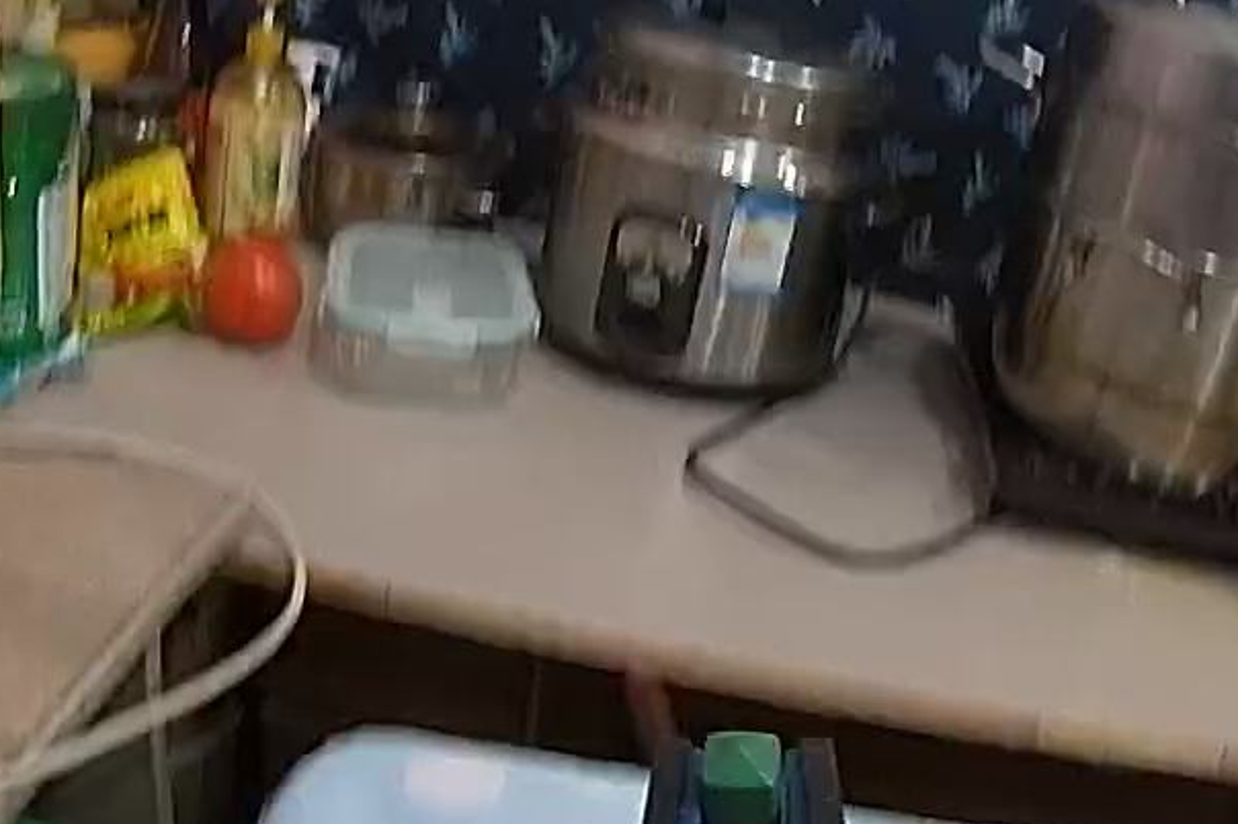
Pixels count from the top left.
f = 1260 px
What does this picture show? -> A metallic rice cooker, a lidded food container, a round red object, bottles and a large metal pot sit against a dark patterned wall.
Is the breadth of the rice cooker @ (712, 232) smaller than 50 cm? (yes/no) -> yes
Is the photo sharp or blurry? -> Blurry
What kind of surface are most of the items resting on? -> A light-coloured countertop
